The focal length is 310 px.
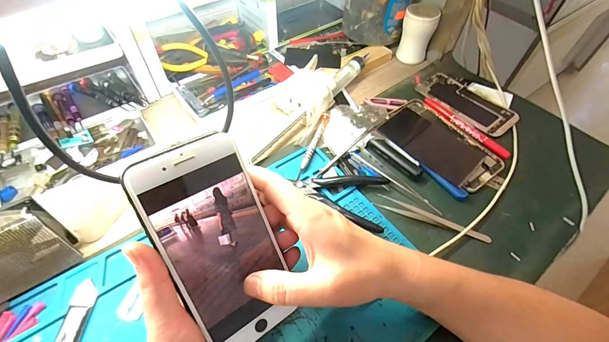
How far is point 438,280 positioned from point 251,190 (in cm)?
15.5

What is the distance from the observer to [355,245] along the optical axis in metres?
0.221

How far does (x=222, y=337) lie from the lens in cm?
22.5

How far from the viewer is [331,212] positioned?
0.233 metres

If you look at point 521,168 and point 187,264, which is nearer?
point 187,264

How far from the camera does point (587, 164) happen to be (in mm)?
413

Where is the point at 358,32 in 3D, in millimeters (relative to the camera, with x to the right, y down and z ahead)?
(93, -240, 537)

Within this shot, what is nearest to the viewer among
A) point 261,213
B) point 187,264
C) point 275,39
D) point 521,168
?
point 187,264

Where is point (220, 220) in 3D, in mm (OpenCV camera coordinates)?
(-60, 35, 221)

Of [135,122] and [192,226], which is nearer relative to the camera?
[192,226]

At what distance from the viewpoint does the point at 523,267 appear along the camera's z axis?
32.2cm

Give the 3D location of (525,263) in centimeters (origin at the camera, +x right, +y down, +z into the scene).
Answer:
(23.3, 9.7, 32.4)

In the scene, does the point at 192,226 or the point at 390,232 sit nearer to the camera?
the point at 192,226

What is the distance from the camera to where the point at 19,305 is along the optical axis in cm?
28.3

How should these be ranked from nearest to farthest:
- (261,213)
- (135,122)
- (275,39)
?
(261,213) < (135,122) < (275,39)

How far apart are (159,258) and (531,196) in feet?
1.336

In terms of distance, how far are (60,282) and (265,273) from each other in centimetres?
22.3

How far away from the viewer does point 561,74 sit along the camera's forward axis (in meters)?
1.932

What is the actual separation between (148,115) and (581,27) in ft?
6.250

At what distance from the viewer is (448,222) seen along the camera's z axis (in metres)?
0.344

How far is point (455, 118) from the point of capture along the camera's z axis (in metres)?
0.449

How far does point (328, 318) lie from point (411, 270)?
0.338ft

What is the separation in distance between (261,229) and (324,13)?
56.5 centimetres
